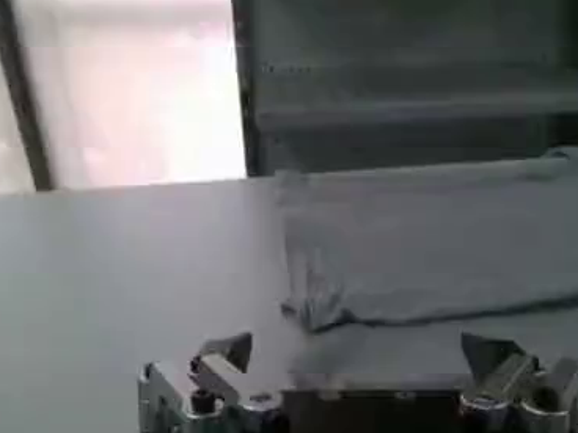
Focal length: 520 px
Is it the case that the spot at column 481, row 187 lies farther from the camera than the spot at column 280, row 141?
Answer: no
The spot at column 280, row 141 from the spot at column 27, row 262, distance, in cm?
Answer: 106.7 cm
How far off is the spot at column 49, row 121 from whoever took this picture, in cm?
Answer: 166.8 cm
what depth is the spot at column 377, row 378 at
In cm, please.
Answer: 28.8 cm
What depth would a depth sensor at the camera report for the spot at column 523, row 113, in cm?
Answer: 111.3 cm
